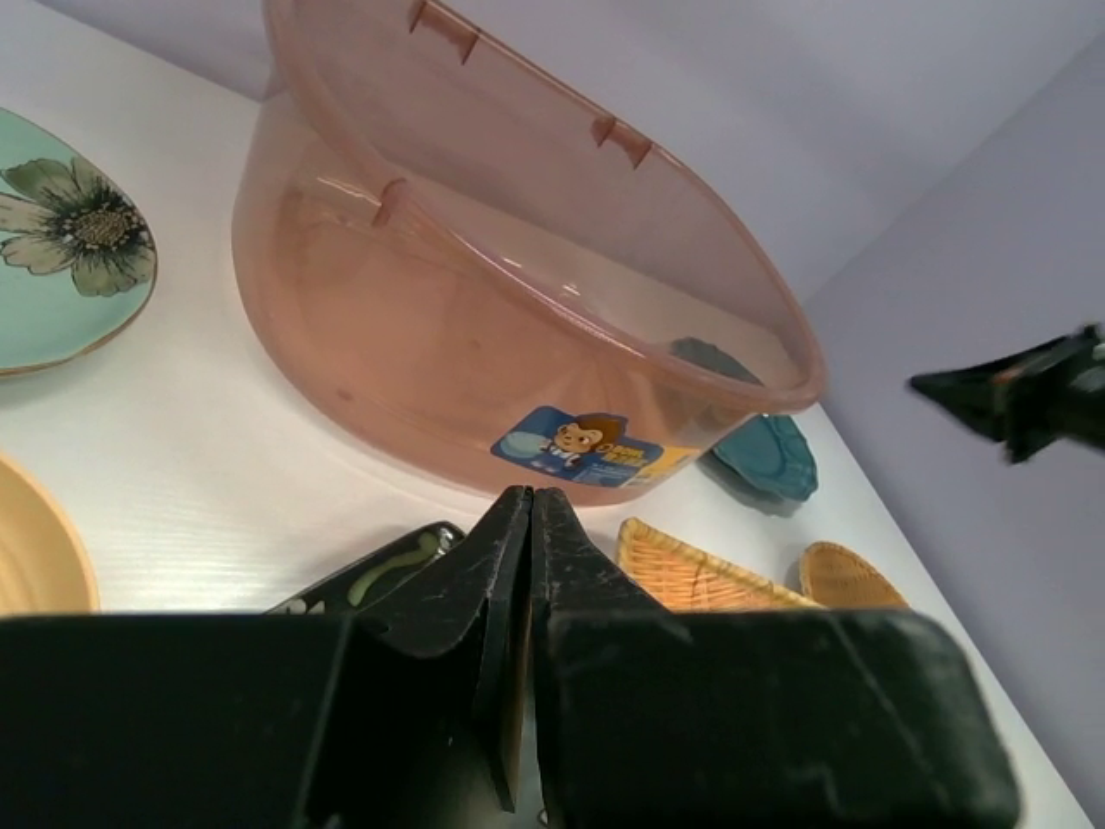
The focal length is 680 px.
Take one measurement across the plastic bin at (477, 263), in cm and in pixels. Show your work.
Physical span ≈ 29.8 cm
Edge pixels: (258, 128), (728, 432)
Span in the image = √((728 - 258)² + (432 - 128)²) = 560 px
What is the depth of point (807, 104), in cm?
71.5
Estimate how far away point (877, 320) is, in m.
0.895
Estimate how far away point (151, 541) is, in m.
0.282
